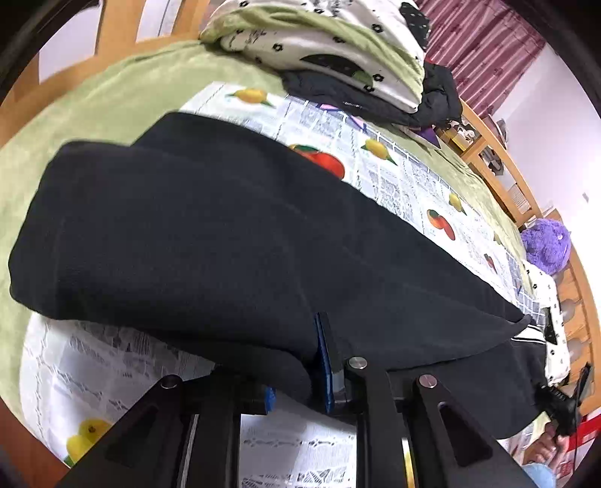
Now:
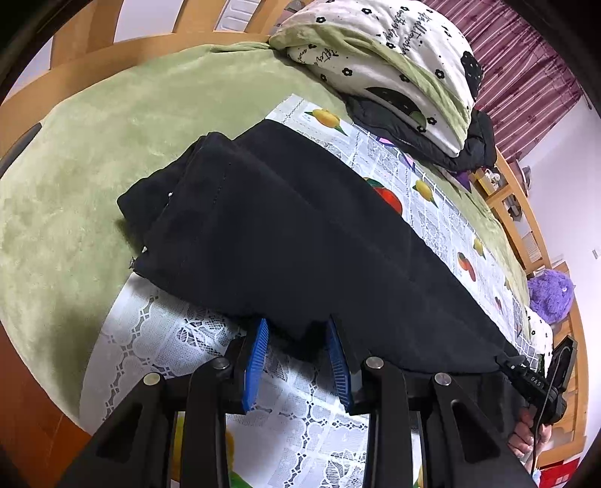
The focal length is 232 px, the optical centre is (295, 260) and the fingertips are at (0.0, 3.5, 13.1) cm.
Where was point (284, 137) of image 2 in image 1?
[187, 124]
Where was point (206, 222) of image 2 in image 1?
[59, 229]
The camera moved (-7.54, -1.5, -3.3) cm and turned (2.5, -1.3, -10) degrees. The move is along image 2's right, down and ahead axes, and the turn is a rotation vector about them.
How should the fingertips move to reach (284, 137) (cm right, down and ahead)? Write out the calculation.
Same point in image 1: (187, 124)
Lens distortion: too large to triangulate
Estimated depth ≈ 23.6 cm
Right of the camera ≈ -1.2 cm
Down from the camera ≈ -14.0 cm
Offset = (right, down, depth) − fingertips = (-1.2, -14.0, 23.6) − (0.0, 3.5, 13.1) = (-1.2, -17.5, 10.5) cm
If I closed now, would that point be between the fingertips? no
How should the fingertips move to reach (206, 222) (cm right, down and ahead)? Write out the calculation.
Same point in image 1: (59, 229)
Lens distortion: too large to triangulate
Estimated depth ≈ 12.0 cm
Right of the camera ≈ -5.0 cm
Down from the camera ≈ -2.2 cm
Offset = (right, down, depth) − fingertips = (-5.0, -2.2, 12.0) − (0.0, 3.5, 13.1) = (-5.0, -5.7, -1.1) cm
If I closed now, would that point be between the fingertips? no
